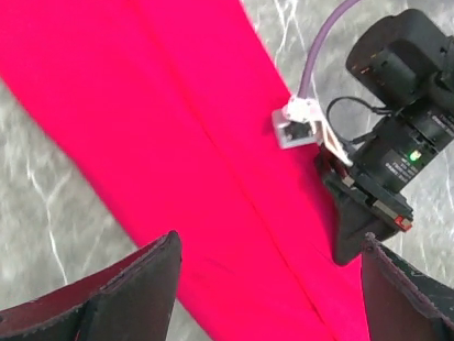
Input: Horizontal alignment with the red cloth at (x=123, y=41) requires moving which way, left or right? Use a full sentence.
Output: With the gripper as reference, the red cloth at (x=123, y=41) sits to the left.
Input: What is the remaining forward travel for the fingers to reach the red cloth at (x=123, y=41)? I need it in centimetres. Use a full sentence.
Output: Projected onto the approach axis, the distance from the fingertips to the red cloth at (x=123, y=41) comes to 24.2 cm.
